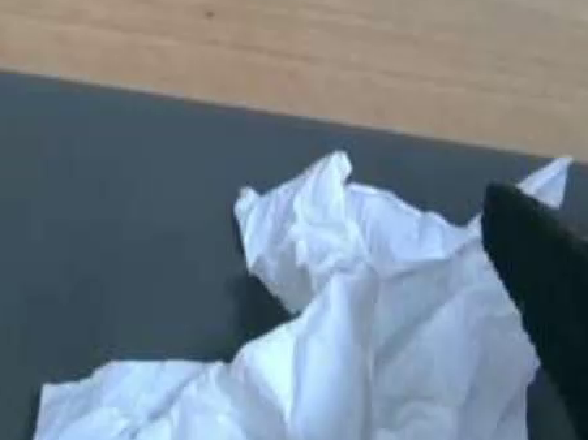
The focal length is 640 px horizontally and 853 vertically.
What's the camera depth reading for point (41, 274) in millimeters? -> 162 millimeters
From the crumpled white napkin seen at (339, 432), how far is point (41, 274) in millimeters? -> 85 millimeters
Along the viewing direction, how far away is the crumpled white napkin seen at (339, 432) in millimeters? -> 134 millimeters
depth from camera for point (429, 319)
In millimeters, please. -> 162 millimeters
If I drew a straight line from point (184, 206) to point (488, 125), how long would it be in millimeters? -> 130 millimeters
What distance separates point (60, 20) from the camera in millimeters? -> 219 millimeters
